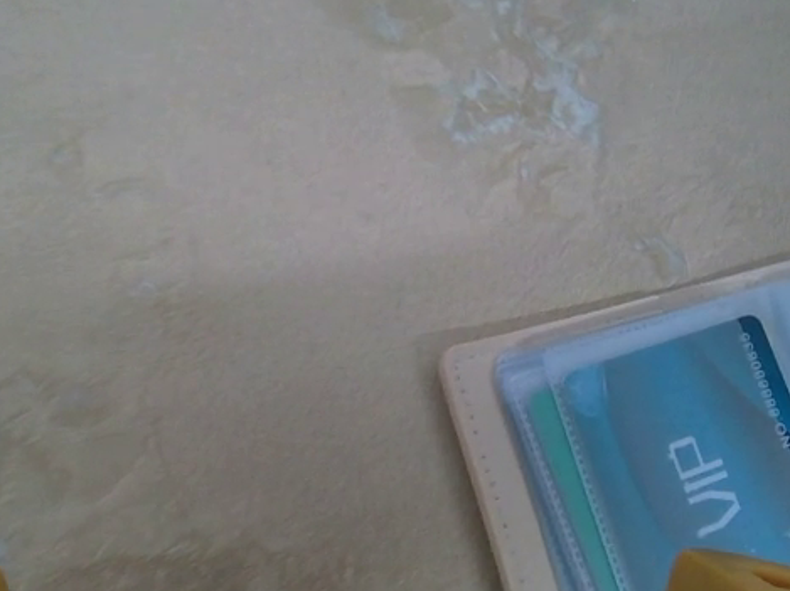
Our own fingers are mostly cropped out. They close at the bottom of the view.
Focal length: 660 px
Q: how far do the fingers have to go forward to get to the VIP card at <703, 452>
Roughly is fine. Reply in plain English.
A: Approx. 5 cm.
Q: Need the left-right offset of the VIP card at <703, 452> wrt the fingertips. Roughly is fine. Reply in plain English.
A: About 8 cm right, I think.
